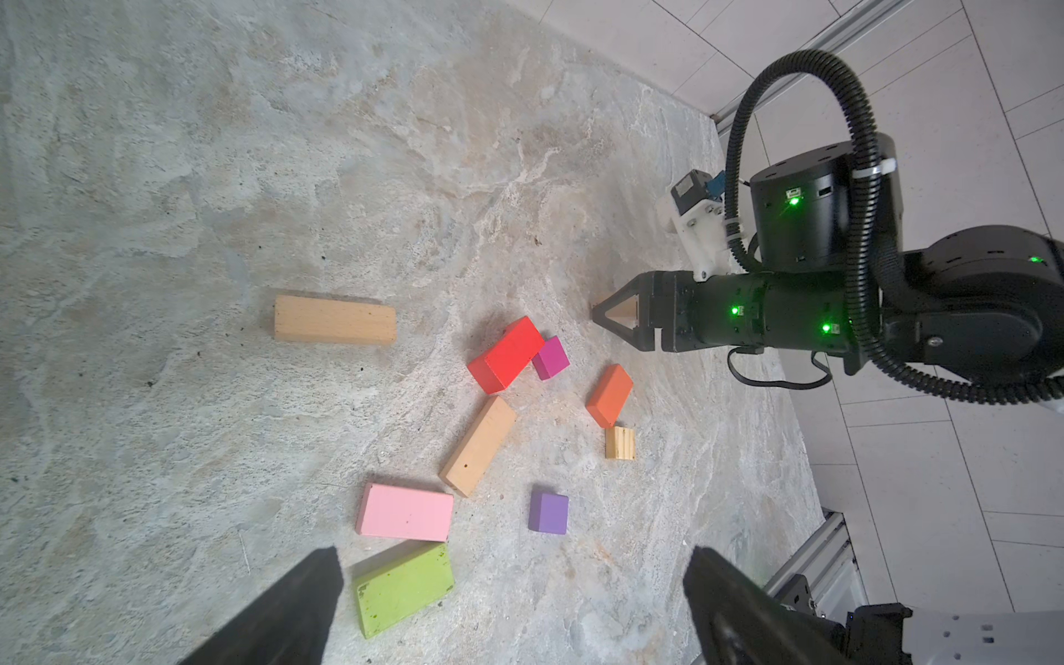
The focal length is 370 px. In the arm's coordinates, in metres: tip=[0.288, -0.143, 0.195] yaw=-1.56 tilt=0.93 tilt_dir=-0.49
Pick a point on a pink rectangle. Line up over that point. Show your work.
Pink rectangle: pixel (397, 511)
Where the gripper would land: (354, 519)
Gap right in the image ≈ 0.024 m
Gap up in the image ≈ 0.004 m
Image right, in the arm's axes = (cos(yaw), sin(yaw)) = (cos(-1.56), sin(-1.56)) = (0.011, -1.000)
Image up, in the arm's axes = (-sin(yaw), cos(yaw)) = (1.000, 0.011)
Move = gap right · image right + gap up · image up = 0.024 · (0.011, -1.000) + 0.004 · (1.000, 0.011) = (0.004, -0.024) m
Goal = tip + move = (0.288, -0.143) + (0.004, -0.024) = (0.292, -0.167) m
Length of the move = √(0.004² + (-0.024)²) = 0.024 m
Lined up already (within 0.02 m)? 0.024 ≥ 0.02, so no
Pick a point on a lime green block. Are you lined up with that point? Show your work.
Lime green block: pixel (412, 583)
Where the gripper would land: (354, 519)
Gap right in the image ≈ 0.038 m
Gap up in the image ≈ -0.037 m
Image right, in the arm's axes = (cos(yaw), sin(yaw)) = (cos(-1.56), sin(-1.56)) = (0.011, -1.000)
Image up, in the arm's axes = (-sin(yaw), cos(yaw)) = (1.000, 0.011)
Move = gap right · image right + gap up · image up = 0.038 · (0.011, -1.000) + (-0.037) · (1.000, 0.011) = (-0.037, -0.038) m
Goal = tip + move = (0.288, -0.143) + (-0.037, -0.038) = (0.251, -0.181) m
Length of the move = √((-0.037)² + (-0.038)²) = 0.053 m
Lined up (within 0.02 m)? 0.053 ≥ 0.02, so no
